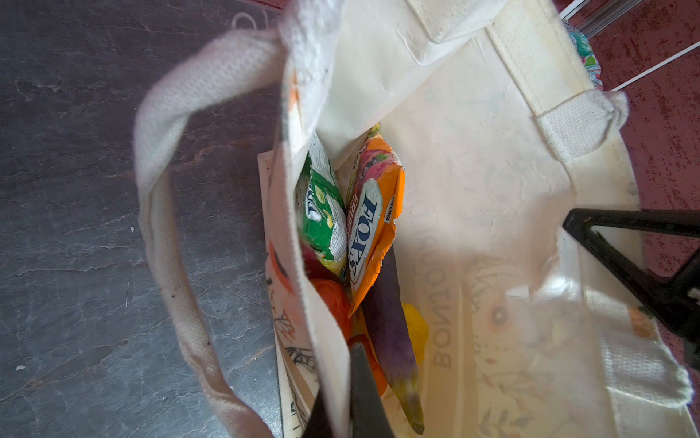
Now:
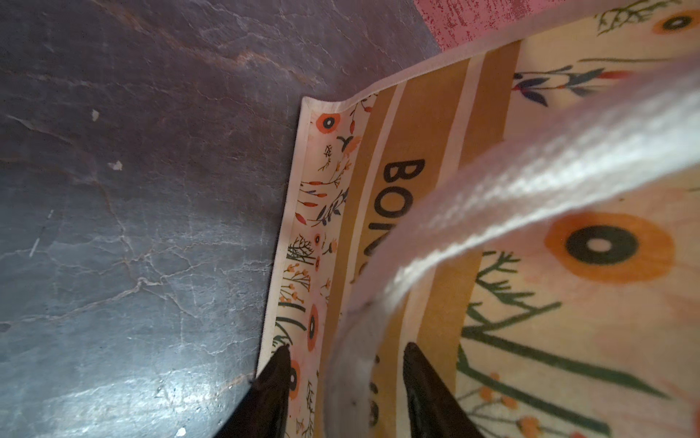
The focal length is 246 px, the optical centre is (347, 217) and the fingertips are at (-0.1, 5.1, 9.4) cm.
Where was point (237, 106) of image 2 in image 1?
[203, 185]
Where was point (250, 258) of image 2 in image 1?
[242, 273]
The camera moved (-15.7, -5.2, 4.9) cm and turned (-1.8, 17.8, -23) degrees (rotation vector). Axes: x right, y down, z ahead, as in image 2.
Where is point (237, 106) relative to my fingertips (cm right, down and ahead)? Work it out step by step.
Same point in image 1: (203, 185)
Lens distortion: small
With the camera's turn undone = (203, 185) rotated by (1.8, -17.8, 23) degrees = (109, 80)
Disparity in x = 109 − 237 = -128 px
Pixels from centre = 109 − 347 = -238 px
Depth = (focal length × move right − pixels from centre × move ahead) / disparity = (246 × (-15.7) − (-238) × 4.9) / (-128) = (-3862.2 − (-1166.2)) / (-128) = -2696 / (-128) = 21.1 cm
Right of the camera ≈ -9.3 cm
Down from the camera ≈ -8.9 cm
From the fingertips = (right, down, depth) − fingertips = (-9.3, -8.9, 21.1) − (-0.1, 5.1, 9.4) = (-9.2, -14.0, 11.7) cm
Between the fingers? no
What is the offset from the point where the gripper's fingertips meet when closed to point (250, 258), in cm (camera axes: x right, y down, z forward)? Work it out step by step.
Same point in image 1: (242, 273)
Lens distortion: small
With the camera's turn undone = (242, 273) rotated by (1.8, -17.8, 23) degrees = (120, 204)
Disparity in x = 120 − 250 = -130 px
Pixels from centre = 120 − 347 = -227 px
Depth = (focal length × move right − pixels from centre × move ahead) / disparity = (246 × (-15.7) − (-227) × 4.9) / (-130) = (-3862.2 − (-1112.3)) / (-130) = -2749.9 / (-130) = 21.2 cm
Right of the camera ≈ -8.4 cm
Down from the camera ≈ 3.3 cm
From the fingertips = (right, down, depth) − fingertips = (-8.4, 3.3, 21.2) − (-0.1, 5.1, 9.4) = (-8.3, -1.8, 11.8) cm
Between the fingers? no
